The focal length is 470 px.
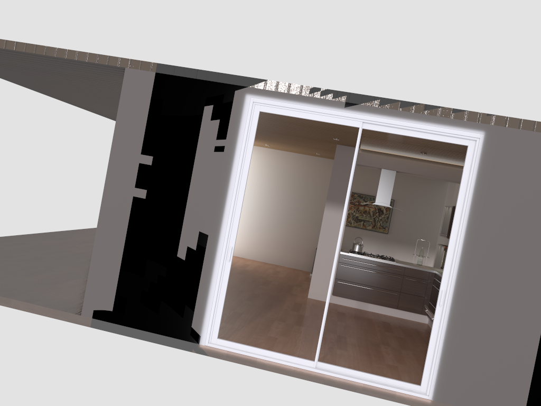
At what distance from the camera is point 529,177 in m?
4.39

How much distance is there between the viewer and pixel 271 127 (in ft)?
24.4

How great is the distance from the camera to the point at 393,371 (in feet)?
16.9

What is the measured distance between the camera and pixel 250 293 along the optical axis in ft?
25.1

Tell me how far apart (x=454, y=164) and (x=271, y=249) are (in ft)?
16.0

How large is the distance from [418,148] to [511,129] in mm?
2356

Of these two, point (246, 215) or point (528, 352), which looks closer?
point (528, 352)

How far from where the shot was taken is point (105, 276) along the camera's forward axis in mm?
5008

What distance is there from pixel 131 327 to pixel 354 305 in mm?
4240

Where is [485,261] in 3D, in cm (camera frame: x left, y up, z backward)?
(-205, -55, -445)

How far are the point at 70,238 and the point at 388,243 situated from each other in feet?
22.7

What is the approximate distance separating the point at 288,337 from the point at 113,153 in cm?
295

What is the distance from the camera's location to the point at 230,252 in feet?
15.8

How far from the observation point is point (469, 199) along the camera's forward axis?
4.48 metres

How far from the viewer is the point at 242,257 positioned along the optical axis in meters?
11.3

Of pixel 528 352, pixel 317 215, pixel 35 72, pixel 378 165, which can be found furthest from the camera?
pixel 317 215

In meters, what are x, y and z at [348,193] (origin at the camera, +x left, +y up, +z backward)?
(-0.78, 0.10, -4.67)

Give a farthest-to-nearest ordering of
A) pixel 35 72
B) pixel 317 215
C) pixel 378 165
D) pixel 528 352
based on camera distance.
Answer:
pixel 317 215 > pixel 378 165 > pixel 35 72 > pixel 528 352

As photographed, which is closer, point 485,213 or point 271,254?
point 485,213

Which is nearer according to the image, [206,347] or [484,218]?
[484,218]

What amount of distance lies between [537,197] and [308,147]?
211 inches

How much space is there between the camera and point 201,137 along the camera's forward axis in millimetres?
4858

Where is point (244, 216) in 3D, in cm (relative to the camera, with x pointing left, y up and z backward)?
(62, -32, -1130)
